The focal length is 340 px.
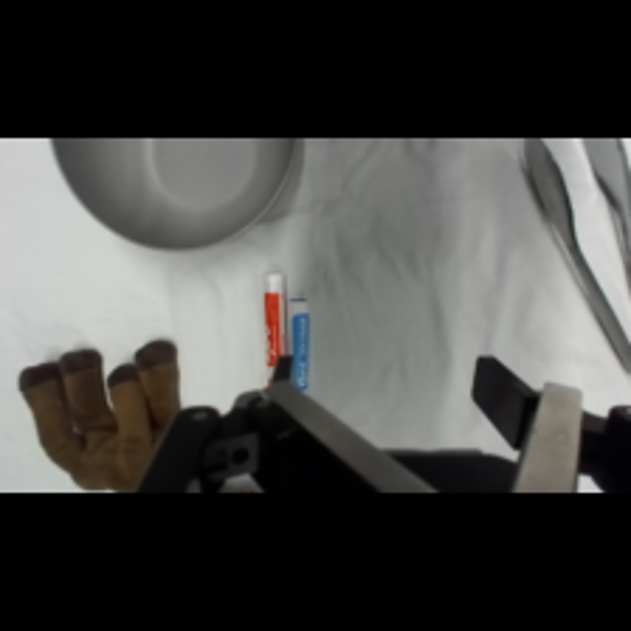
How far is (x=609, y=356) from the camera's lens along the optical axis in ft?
1.007

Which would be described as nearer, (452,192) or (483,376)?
(483,376)

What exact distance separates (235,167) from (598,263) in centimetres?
31.8

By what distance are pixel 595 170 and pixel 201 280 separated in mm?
341

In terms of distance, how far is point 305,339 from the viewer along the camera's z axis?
306 mm

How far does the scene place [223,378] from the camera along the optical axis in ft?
1.038

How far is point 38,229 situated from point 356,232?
0.280 metres

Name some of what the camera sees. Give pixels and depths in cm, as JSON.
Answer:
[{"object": "blue pen", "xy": [300, 345], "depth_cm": 30.6}, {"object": "red pen", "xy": [274, 322], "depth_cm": 30.2}]

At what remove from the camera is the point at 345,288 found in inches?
11.81

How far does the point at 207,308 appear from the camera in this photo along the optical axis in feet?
1.005

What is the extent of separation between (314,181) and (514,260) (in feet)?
0.603

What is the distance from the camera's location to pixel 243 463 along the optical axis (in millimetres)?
102

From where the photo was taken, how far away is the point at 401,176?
0.931ft

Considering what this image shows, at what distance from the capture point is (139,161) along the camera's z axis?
0.917 ft

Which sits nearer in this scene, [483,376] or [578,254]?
[483,376]

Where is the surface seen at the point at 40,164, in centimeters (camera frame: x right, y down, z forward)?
(-23.7, -13.3, 29.2)

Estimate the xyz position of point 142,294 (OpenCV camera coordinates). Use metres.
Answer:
(-0.157, -0.023, 0.306)
